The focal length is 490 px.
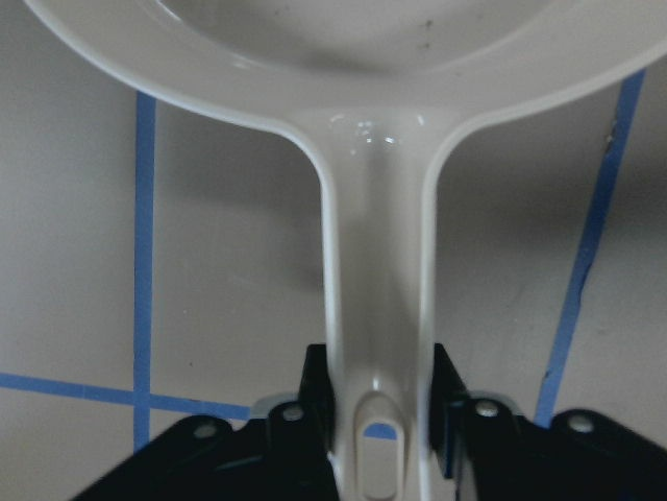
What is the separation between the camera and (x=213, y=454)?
99 mm

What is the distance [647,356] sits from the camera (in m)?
0.276

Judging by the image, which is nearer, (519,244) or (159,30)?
(159,30)

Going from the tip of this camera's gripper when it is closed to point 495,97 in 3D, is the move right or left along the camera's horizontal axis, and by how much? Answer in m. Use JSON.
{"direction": "right", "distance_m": 0.033}

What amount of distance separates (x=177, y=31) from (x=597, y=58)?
135 mm

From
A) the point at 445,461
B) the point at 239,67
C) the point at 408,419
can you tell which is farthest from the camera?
the point at 239,67

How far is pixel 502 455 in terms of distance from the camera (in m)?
0.090

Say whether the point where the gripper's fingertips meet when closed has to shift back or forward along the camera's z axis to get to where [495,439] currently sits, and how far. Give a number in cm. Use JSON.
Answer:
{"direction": "back", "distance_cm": 6.2}

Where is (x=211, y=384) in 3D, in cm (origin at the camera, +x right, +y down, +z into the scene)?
(-7.7, 8.0, 28.7)

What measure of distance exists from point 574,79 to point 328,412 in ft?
0.367

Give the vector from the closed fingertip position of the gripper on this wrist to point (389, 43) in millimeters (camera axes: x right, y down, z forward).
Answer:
(6, -113, 17)

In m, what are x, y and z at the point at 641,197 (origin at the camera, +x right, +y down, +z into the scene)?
(0.155, -0.027, 0.252)

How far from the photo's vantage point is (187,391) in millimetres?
289

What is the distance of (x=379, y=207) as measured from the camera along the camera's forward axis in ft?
0.499

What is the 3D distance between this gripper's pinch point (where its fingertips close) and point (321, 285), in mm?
114

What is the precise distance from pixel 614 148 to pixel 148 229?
0.806ft

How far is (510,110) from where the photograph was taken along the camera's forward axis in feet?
0.425

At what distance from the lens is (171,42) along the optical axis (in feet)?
0.538

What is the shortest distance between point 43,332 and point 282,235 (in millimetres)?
153

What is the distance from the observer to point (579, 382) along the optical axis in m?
0.281

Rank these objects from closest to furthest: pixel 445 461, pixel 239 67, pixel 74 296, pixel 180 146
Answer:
pixel 445 461
pixel 239 67
pixel 180 146
pixel 74 296

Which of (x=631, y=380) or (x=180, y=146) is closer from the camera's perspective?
(x=180, y=146)

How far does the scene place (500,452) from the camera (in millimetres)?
85

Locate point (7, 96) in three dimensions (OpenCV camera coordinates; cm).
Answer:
(-16.9, -7.7, 24.5)

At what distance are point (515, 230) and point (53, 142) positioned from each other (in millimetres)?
245

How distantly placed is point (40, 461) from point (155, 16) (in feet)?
0.931

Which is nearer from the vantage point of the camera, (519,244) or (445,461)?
(445,461)
